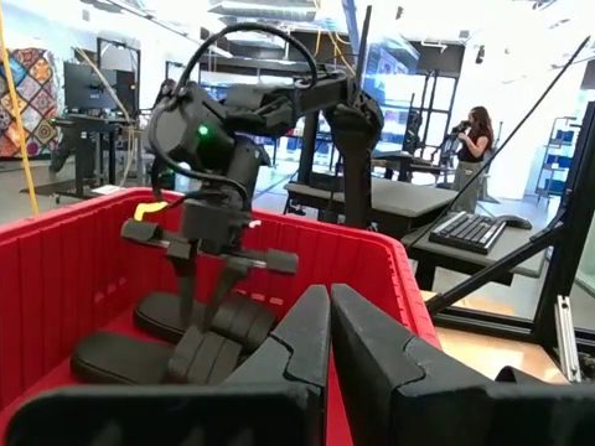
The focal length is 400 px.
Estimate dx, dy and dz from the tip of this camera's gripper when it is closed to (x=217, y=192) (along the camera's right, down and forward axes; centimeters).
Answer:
(-9.2, -5.2, 30.8)

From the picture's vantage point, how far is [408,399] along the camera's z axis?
5.7 cm

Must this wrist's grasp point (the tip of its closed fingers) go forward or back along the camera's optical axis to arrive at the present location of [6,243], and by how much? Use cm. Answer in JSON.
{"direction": "forward", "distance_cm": 27.5}

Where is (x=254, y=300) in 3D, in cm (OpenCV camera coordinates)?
(-7.0, 12.6, 64.9)

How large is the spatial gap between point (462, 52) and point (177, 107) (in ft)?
20.775

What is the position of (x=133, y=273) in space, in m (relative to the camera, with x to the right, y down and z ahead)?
(-0.266, 0.081, 0.641)

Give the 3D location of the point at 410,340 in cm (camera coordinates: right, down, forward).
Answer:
(2.0, 2.1, 7.2)

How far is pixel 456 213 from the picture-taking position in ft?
4.887

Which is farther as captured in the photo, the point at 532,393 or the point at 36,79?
the point at 36,79

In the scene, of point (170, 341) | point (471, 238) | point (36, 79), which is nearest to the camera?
point (170, 341)

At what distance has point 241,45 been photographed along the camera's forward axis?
585.0 centimetres

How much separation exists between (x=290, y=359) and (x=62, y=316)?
20.38 inches

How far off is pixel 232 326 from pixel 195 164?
26.4cm

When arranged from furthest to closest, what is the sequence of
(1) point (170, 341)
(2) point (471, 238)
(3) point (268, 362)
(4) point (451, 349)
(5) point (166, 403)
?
(2) point (471, 238), (4) point (451, 349), (1) point (170, 341), (3) point (268, 362), (5) point (166, 403)

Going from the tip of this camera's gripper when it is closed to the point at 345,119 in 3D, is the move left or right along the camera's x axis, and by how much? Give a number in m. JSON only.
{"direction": "right", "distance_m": 0.067}

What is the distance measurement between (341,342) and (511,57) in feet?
21.439

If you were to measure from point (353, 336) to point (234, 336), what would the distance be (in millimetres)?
500

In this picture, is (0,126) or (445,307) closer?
(445,307)

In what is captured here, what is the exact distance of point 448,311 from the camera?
0.840 m

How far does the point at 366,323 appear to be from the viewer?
0.081 metres

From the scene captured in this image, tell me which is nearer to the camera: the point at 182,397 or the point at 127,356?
the point at 182,397

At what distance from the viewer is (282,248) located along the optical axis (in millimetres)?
643

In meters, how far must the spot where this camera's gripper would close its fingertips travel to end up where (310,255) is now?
0.529

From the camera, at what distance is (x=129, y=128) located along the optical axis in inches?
181.70

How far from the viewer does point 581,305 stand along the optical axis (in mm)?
3629

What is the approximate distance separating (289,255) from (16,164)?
7192 millimetres

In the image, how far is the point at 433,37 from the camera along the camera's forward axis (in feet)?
19.057
